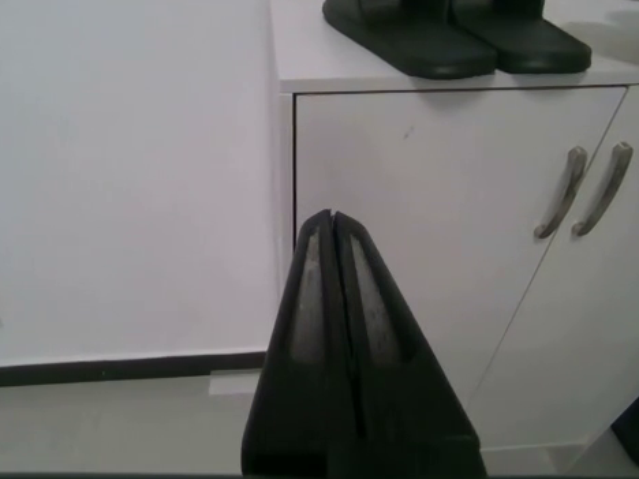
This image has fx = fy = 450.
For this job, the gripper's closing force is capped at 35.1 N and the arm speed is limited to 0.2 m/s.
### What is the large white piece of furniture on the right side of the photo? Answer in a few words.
a cabinet

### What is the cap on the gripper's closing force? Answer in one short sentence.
The closing force is capped at 35.1 N.

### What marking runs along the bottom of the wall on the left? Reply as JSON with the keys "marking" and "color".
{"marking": "horizontal strip", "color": "black"}

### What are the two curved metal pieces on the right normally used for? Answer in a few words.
pulling the doors open

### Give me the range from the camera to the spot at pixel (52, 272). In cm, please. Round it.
72

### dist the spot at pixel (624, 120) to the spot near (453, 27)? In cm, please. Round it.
16

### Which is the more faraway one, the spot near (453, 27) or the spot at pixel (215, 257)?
spot at pixel (215, 257)

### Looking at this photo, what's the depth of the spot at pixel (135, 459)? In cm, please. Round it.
81

